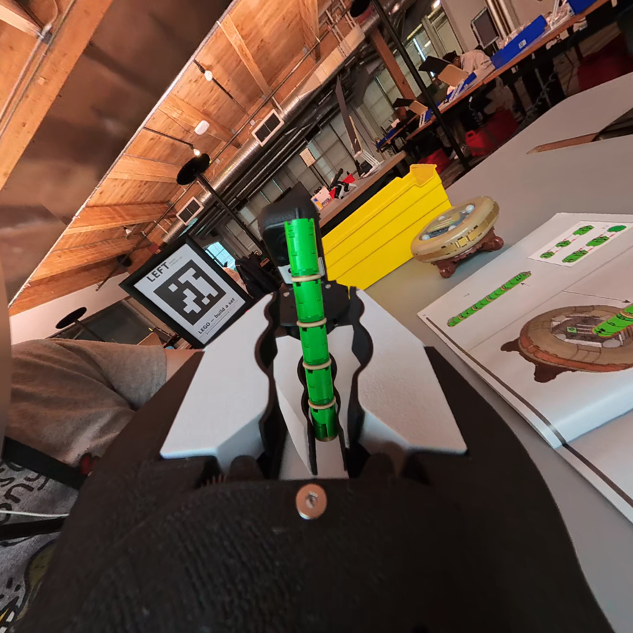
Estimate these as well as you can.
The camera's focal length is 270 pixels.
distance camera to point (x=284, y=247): 8.1 inches
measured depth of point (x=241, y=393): 3.0 inches
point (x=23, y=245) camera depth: 120.8 inches
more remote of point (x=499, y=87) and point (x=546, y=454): Point (x=499, y=87)
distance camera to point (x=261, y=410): 2.8 inches
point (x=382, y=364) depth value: 3.4 inches
